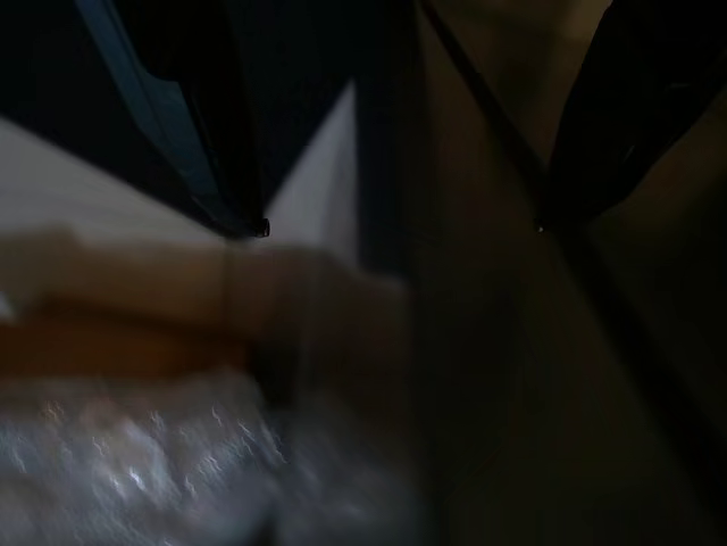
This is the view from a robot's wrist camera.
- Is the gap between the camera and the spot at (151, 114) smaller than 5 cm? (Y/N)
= N
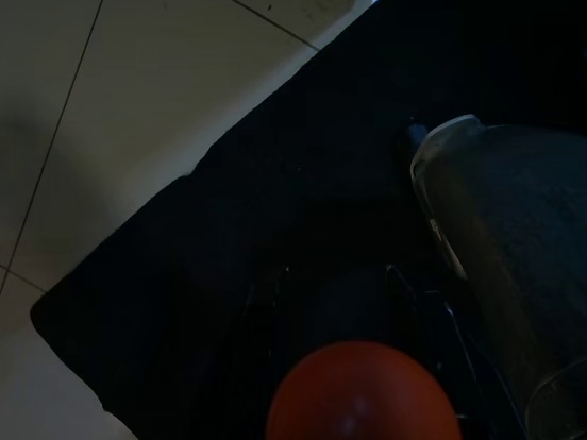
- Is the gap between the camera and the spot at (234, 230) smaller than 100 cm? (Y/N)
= Y
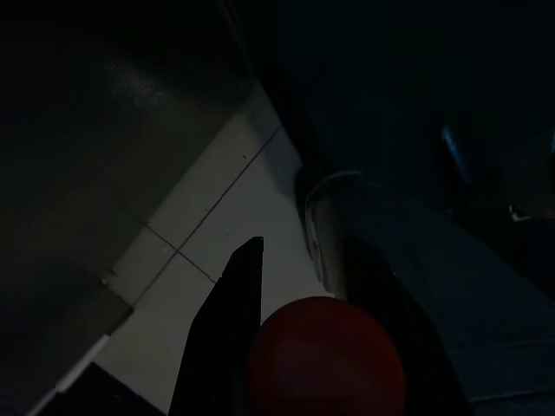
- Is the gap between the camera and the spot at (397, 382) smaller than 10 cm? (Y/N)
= Y
